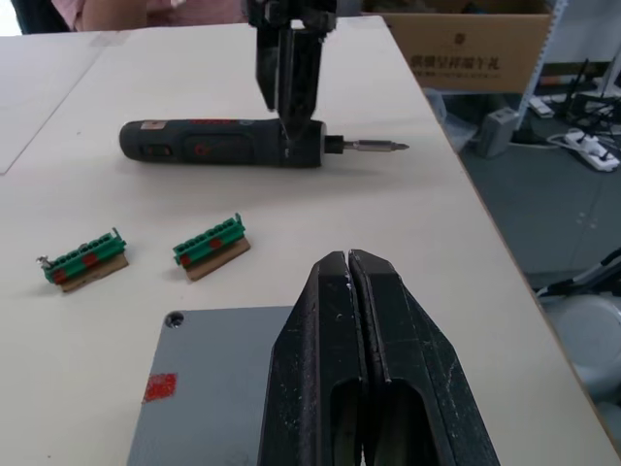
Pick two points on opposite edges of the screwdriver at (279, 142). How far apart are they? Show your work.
Actual span ≈ 24.1 cm
Endpoints: (119, 139), (407, 146)
Span in pixels = √((407 - 119)² + (146 - 139)²) = 288 px
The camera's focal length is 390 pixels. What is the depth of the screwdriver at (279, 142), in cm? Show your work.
Distance = focal length × actual span / span in pixels = 390 × 24.1 / 288 = 32.6 cm
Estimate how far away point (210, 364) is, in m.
0.147
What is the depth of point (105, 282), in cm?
24.7
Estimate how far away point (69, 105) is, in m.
0.423
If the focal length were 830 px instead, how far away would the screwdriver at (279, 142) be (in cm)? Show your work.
Distance = focal length × actual span / span in pixels = 830 × 24.1 / 288 = 69.5 cm
